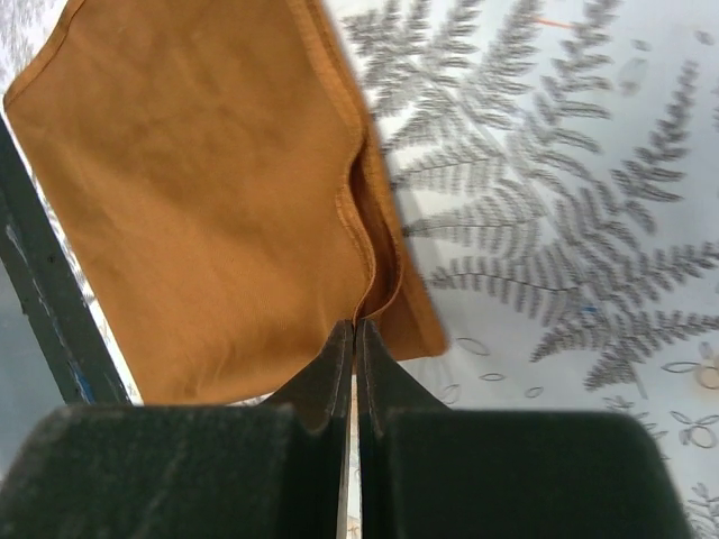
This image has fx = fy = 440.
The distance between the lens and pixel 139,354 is 11.6 inches.
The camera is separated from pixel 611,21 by 4.7 inches.
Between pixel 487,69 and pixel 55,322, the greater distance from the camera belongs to pixel 55,322.
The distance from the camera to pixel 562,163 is 5.3 inches.
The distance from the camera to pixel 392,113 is 6.3 inches.
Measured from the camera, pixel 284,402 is 3.2 inches away.
